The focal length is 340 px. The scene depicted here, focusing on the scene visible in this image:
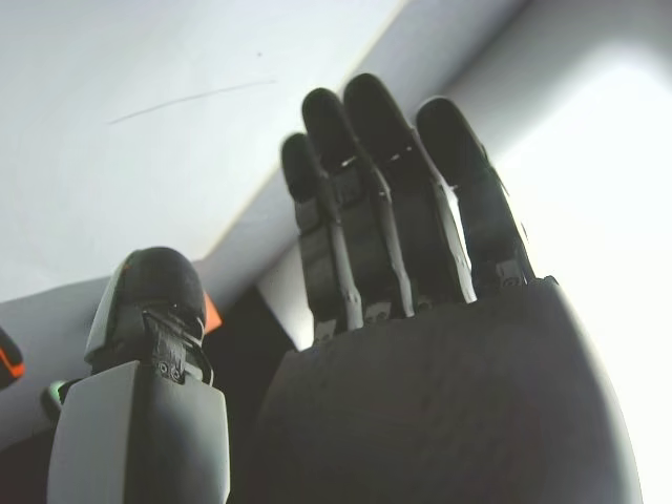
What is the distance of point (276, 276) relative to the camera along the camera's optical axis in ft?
1.663

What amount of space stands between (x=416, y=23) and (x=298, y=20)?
0.332 feet

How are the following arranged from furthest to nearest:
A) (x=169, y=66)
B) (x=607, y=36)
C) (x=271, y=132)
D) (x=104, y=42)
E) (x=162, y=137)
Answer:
(x=607, y=36) > (x=271, y=132) > (x=162, y=137) > (x=169, y=66) > (x=104, y=42)

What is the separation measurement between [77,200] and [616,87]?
412 mm

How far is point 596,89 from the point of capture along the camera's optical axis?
29.9 centimetres

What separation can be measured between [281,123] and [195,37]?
89 mm

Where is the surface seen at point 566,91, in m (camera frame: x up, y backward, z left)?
(0.155, -0.309, -0.193)

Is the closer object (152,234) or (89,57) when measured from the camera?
(89,57)

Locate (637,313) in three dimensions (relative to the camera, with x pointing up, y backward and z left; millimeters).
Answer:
(-51, -328, -275)

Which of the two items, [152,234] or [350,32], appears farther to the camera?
[152,234]

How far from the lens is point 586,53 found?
297 mm

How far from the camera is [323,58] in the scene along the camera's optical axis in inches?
8.12

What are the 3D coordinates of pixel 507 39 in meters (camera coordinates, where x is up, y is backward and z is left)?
(0.212, -0.322, -0.145)

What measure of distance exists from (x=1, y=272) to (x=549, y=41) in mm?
450

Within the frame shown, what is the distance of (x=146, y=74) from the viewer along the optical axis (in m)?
0.147

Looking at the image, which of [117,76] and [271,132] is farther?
[271,132]

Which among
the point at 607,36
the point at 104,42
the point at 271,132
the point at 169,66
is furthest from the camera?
the point at 607,36

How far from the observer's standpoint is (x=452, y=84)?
0.348 m

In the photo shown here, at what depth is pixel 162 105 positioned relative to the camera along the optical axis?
0.543 ft

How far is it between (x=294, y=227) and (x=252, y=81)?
24.3 centimetres

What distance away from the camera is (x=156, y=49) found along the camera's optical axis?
14.1cm

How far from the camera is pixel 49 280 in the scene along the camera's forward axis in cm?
22.5

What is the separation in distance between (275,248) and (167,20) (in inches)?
12.83
